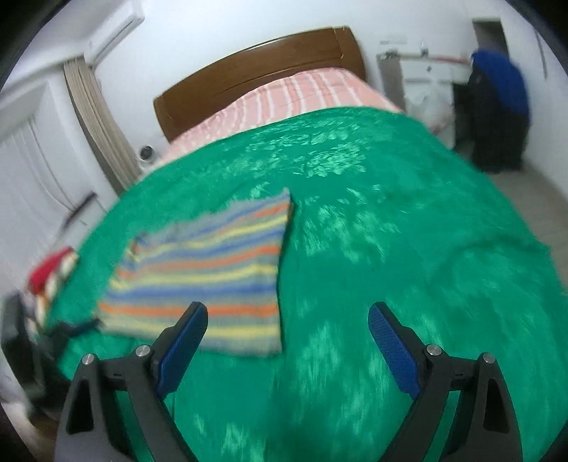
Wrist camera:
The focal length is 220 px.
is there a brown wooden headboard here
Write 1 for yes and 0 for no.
1
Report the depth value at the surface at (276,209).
0.348 m
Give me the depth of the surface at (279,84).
1.226 m
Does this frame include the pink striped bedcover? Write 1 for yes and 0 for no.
1
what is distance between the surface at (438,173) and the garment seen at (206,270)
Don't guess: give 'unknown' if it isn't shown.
0.407 m
